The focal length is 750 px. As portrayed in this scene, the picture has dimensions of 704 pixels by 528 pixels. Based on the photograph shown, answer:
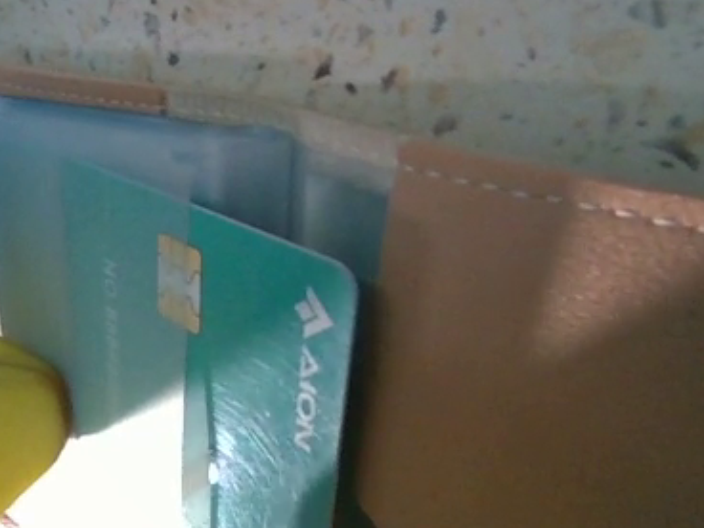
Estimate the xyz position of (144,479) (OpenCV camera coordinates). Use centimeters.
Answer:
(-3.3, 3.4, 11.3)

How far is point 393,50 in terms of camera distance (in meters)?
0.08

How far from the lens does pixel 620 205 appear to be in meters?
0.07

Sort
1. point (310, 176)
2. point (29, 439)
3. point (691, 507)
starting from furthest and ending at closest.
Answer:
point (29, 439)
point (310, 176)
point (691, 507)

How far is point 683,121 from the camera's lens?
0.229 feet

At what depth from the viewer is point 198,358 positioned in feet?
0.32

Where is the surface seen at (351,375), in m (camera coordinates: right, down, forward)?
(0.000, 0.013, 0.084)

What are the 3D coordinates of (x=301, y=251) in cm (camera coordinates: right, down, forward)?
(-0.6, -0.1, 8.0)

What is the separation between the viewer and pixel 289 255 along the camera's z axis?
8.1 cm

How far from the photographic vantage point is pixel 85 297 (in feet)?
0.37

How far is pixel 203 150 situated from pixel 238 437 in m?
0.04

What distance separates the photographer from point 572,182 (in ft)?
0.23

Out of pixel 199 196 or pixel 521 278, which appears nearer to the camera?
pixel 521 278

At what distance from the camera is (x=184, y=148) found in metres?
0.10

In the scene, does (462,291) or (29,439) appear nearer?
(462,291)

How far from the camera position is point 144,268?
0.10 metres

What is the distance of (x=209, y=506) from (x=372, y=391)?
0.111 ft

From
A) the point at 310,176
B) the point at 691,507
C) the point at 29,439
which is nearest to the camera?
the point at 691,507

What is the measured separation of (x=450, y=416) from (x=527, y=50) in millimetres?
37

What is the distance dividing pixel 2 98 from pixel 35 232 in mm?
23

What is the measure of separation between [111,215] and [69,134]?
0.01m

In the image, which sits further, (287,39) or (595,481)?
(287,39)
